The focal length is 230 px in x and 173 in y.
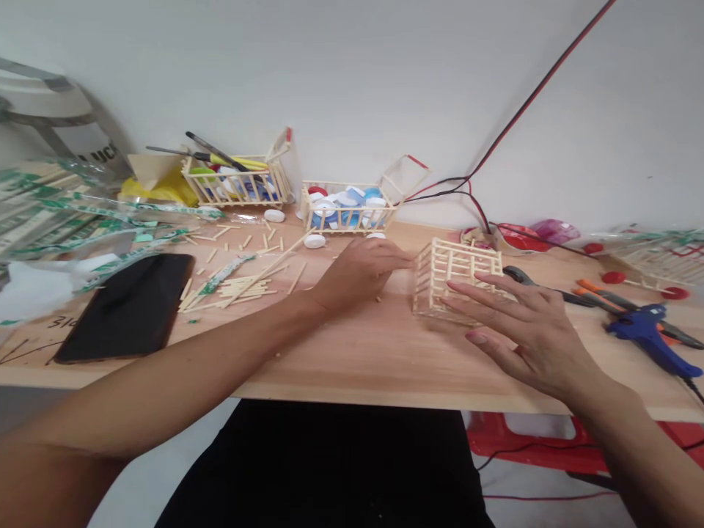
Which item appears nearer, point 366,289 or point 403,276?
point 366,289

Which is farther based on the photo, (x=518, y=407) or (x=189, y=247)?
(x=189, y=247)

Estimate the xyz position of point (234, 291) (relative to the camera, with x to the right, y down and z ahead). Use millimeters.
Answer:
(-146, 45, 295)

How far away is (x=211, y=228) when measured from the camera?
363 mm

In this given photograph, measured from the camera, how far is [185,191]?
1.204 ft

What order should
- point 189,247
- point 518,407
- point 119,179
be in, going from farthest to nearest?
point 119,179 > point 189,247 > point 518,407

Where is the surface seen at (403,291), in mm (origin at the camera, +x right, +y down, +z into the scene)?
(77, 53, 342)

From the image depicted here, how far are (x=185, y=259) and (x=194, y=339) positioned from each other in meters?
0.170

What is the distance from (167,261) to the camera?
0.311 metres

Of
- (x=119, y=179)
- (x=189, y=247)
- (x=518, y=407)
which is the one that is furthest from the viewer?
(x=119, y=179)

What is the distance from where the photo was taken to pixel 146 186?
319 millimetres

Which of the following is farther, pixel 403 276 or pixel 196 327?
pixel 403 276

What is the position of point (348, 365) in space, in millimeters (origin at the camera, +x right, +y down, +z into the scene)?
(-3, 148, 257)

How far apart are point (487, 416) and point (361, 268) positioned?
945 mm

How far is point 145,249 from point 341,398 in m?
0.324

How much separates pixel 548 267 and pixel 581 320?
0.144 meters

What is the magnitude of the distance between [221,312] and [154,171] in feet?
0.858

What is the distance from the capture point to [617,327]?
343 mm

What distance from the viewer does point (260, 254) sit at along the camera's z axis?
0.348 metres

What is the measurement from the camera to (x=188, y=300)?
28.1cm

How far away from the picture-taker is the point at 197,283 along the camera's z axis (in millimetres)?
302

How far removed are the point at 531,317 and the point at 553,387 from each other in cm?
7.4

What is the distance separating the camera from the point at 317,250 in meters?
0.373
